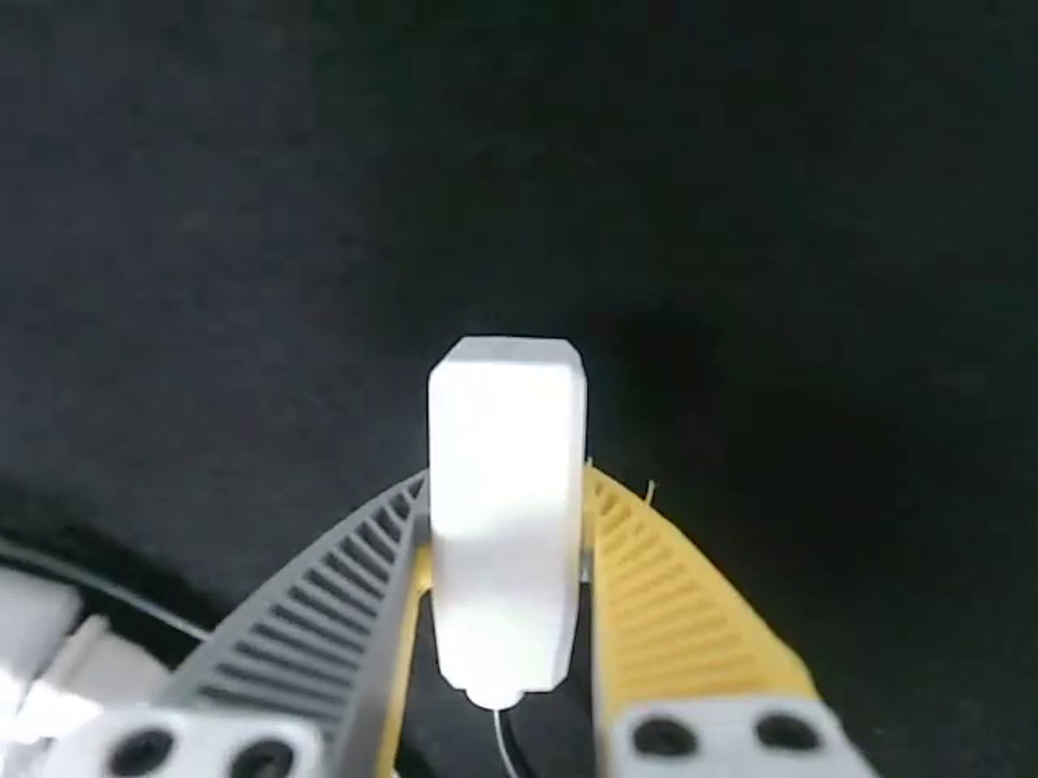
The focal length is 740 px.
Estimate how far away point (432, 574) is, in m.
0.111
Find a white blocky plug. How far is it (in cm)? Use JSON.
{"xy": [505, 428], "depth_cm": 10.3}
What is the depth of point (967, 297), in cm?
12.7
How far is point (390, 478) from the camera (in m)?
0.141
